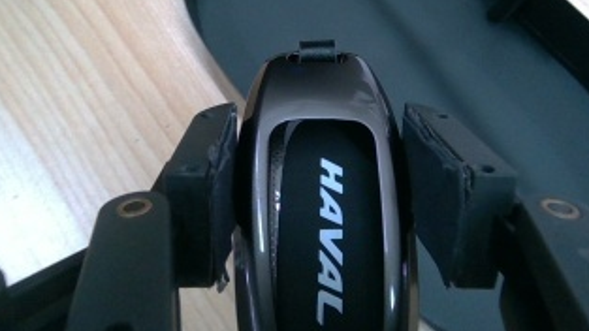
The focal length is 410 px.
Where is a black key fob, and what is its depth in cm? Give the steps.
Position in the image: (322, 239)
Endpoints: (236, 189), (405, 189)
Size in the image = 405 - 236 = 169 px
Physical size ≈ 3.5 cm
Depth = focal length × physical size / size in the image = 410 × 3.5 / 169 = 8.5 cm
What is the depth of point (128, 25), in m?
0.240
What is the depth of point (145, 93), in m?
0.229
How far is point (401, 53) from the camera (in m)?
0.226
